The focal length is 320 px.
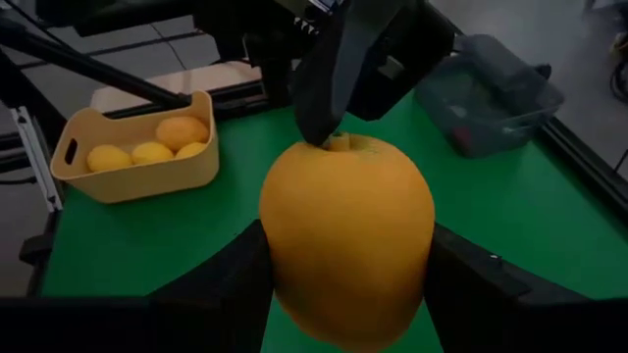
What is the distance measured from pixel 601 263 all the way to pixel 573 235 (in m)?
0.04

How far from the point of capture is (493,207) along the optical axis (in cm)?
42.2

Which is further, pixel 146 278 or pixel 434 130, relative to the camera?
pixel 434 130

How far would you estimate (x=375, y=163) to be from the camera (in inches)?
3.35

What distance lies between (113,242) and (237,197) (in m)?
0.17

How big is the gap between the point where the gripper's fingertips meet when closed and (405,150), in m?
0.41

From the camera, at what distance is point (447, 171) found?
1.519ft

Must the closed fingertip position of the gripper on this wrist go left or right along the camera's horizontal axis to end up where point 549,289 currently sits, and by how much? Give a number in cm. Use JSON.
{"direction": "right", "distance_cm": 3.4}

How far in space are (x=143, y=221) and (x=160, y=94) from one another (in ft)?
0.64

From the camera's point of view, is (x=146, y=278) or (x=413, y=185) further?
(x=146, y=278)

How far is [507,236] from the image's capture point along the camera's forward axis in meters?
0.40

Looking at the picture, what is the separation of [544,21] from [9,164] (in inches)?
115.82

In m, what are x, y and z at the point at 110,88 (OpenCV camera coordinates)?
(-0.415, -0.180, 0.638)

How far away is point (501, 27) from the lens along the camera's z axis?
2.24 metres

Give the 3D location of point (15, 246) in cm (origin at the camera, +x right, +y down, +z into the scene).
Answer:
(-42.1, 9.5, 44.4)

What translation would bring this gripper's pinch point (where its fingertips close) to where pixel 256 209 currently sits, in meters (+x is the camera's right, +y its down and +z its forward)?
(-0.094, 0.024, 0.333)

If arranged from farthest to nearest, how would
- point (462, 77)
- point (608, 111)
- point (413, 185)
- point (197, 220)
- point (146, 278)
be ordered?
point (608, 111) > point (462, 77) > point (197, 220) > point (146, 278) > point (413, 185)

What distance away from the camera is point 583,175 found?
43.7 cm

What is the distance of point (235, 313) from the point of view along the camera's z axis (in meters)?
0.07

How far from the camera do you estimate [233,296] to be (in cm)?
6.4

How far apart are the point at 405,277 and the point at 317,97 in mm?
55

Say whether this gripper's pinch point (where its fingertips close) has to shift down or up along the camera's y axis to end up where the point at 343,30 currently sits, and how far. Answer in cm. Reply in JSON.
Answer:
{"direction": "up", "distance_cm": 6.3}

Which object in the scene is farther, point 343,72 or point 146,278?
point 146,278

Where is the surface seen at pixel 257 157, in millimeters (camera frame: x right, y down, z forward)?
(-93, -33, 500)

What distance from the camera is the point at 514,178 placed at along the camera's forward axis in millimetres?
448

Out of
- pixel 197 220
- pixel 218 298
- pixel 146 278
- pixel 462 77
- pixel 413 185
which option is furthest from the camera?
pixel 462 77

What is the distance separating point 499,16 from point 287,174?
9.424 feet
